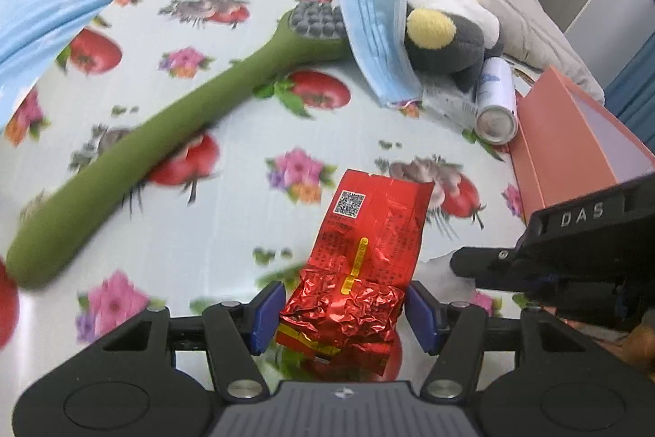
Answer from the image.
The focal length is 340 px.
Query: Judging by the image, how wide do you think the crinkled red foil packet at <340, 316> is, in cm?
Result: 4.7
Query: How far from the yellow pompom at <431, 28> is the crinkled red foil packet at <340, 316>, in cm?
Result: 33.3
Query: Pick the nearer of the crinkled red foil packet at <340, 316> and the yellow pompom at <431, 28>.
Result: crinkled red foil packet
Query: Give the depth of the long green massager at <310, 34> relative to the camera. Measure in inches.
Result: 13.2
